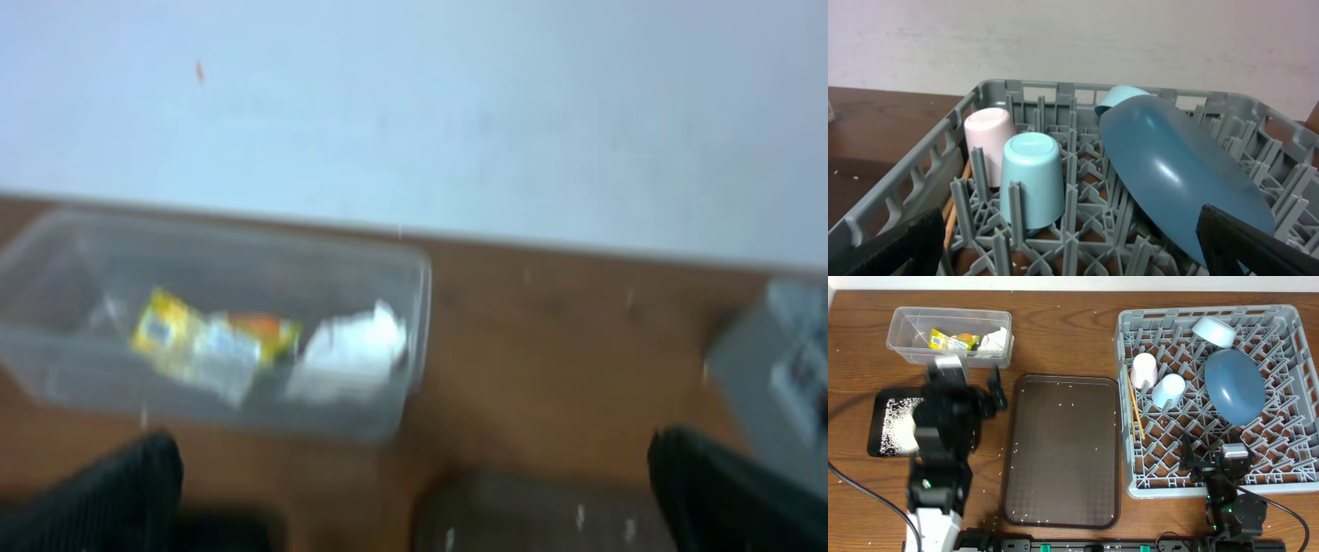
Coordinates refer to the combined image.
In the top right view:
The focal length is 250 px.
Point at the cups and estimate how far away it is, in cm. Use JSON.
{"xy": [1032, 180], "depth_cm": 23.7}
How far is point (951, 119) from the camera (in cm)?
32.3
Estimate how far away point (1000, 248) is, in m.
0.180
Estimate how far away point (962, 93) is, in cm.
62.5
